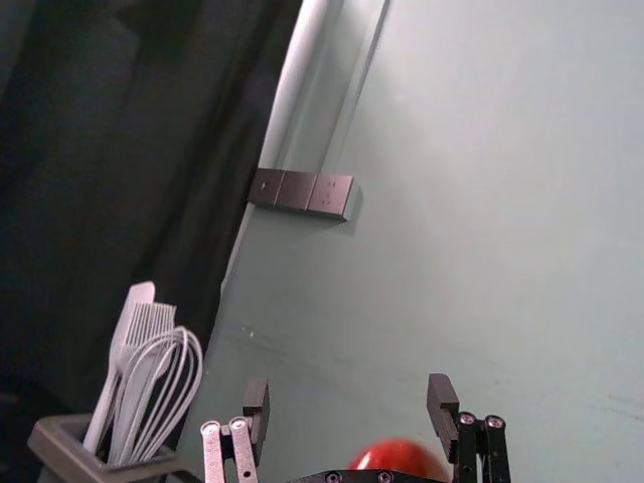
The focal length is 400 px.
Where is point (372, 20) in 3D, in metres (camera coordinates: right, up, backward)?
(0.127, 0.549, -0.973)

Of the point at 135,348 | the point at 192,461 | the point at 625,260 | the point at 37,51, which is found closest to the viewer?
the point at 135,348

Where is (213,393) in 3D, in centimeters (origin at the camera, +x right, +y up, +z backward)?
(-24.0, -33.9, -88.3)

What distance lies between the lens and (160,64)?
31.83 inches

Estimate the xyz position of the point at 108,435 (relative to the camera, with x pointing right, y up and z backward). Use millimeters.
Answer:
(-142, -128, -261)

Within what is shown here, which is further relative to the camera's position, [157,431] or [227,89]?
[227,89]

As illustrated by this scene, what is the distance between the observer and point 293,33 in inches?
40.91

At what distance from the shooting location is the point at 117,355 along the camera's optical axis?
0.872 ft

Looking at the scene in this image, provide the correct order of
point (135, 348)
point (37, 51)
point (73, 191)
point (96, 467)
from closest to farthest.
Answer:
point (96, 467) → point (135, 348) → point (37, 51) → point (73, 191)

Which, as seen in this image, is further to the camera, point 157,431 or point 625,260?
point 625,260

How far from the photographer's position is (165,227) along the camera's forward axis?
864 mm

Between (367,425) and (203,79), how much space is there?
2.593ft

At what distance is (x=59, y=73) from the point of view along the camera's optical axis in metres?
0.681

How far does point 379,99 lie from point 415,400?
2.101 ft

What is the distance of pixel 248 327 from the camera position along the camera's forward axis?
0.890 m

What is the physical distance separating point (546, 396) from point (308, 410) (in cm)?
41.7

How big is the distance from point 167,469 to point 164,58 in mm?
806

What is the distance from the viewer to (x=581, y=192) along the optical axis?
2.141 feet

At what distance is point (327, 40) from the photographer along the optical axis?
103.0cm

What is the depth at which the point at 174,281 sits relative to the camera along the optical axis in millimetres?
882

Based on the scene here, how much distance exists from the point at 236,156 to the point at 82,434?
77.2 centimetres

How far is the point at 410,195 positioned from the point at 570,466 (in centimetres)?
50.9

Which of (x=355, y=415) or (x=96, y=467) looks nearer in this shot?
(x=96, y=467)
